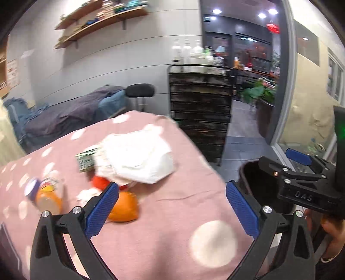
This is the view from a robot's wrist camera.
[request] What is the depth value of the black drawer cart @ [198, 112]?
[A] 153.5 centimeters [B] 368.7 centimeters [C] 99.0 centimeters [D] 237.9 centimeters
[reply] C
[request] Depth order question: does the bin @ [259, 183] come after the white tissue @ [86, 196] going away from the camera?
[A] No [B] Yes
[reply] B
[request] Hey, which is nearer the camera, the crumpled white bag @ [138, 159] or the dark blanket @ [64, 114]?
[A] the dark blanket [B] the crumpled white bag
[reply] B
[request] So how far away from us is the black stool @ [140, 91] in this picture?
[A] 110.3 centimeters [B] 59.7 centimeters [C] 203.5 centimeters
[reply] A
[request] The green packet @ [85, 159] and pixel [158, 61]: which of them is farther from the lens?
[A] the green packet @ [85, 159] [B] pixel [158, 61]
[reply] B
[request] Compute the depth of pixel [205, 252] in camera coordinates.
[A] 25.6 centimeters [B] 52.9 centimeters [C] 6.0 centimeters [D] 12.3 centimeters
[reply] D
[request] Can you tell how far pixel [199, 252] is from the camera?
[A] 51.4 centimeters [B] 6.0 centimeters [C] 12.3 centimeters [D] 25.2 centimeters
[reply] C
